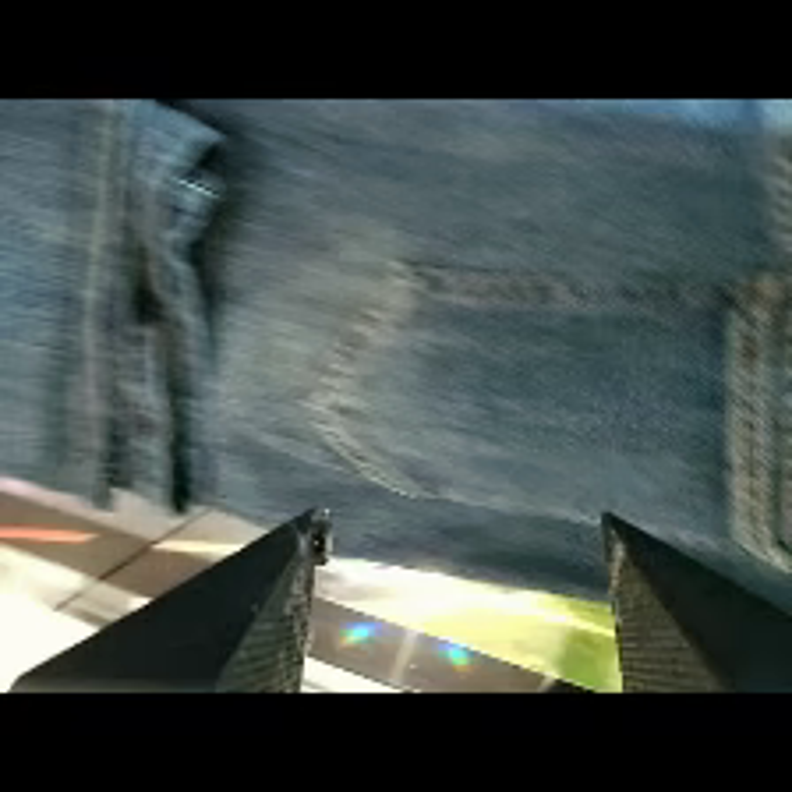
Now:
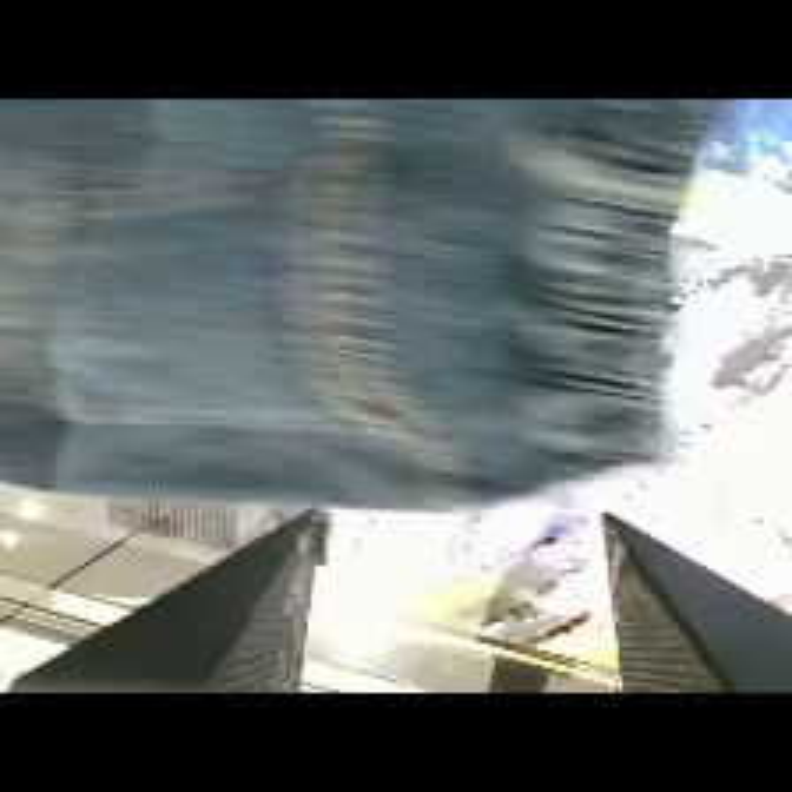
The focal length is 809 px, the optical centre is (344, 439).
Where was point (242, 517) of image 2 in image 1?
hidden
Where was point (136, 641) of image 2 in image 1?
on the gripper
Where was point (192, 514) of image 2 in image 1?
hidden
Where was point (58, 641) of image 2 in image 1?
hidden
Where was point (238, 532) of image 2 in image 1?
hidden
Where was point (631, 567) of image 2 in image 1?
on the gripper
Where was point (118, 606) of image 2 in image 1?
hidden
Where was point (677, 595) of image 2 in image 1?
on the gripper
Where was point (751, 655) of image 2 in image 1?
on the gripper
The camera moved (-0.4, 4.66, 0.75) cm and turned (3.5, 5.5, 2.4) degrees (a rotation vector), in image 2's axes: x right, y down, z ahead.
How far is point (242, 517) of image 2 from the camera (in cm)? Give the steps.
In image 1: hidden, so can't triangulate
Depth by eye ≈ 42.1 cm
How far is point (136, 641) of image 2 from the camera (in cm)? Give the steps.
In image 1: it moves with the camera, so can't triangulate
Depth by eye ≈ 10.9 cm
